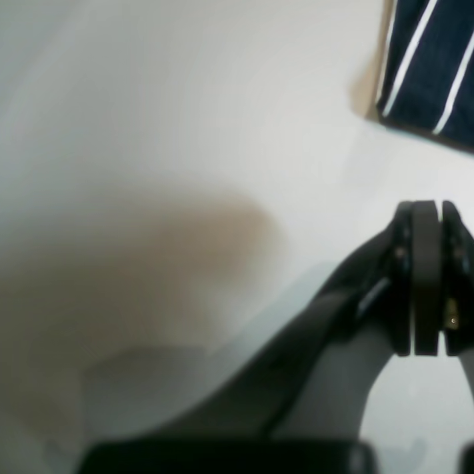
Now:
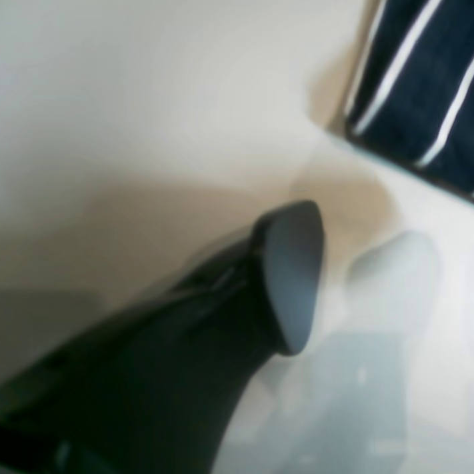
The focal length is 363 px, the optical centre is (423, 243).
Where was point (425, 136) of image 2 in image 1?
[435, 110]
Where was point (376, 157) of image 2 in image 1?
[404, 133]
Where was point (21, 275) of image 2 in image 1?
[187, 241]
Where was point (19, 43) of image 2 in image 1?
[167, 96]
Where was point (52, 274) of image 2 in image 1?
[204, 239]
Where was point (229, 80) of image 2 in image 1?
[294, 95]
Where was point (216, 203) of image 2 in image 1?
[296, 181]
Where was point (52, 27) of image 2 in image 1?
[184, 82]
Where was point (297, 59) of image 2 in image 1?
[338, 71]
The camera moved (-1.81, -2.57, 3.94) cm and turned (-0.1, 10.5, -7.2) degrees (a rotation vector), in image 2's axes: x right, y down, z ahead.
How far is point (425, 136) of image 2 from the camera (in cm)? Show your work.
In image 1: (435, 110)
Lens distortion: small
Corrected for the turn = (435, 110) rotated by (0.1, -10.5, 7.2) degrees = (385, 107)
Disparity in x = 385 - 425 = -40 px
Pixels from centre = 385 - 423 = -38 px
Depth = (focal length * move right - pixels from centre * move ahead) / disparity = (363 * (-1.81) - (-38) * 3.94) / (-40) = (-657.03 - (-149.72)) / (-40) = -507.31 / (-40) = 12.7 cm
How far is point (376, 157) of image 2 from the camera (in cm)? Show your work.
In image 1: (404, 133)
Lens distortion: small
Corrected for the turn = (404, 133) rotated by (0.1, -10.5, 7.2) degrees = (351, 124)
Disparity in y = 124 - 157 = -33 px
Pixels from centre = 124 - 243 = -119 px
Depth = (focal length * move down - pixels from centre * move ahead) / disparity = (363 * (-2.57) - (-119) * 3.94) / (-33) = (-932.91 - (-468.86)) / (-33) = -464.05 / (-33) = 14.1 cm
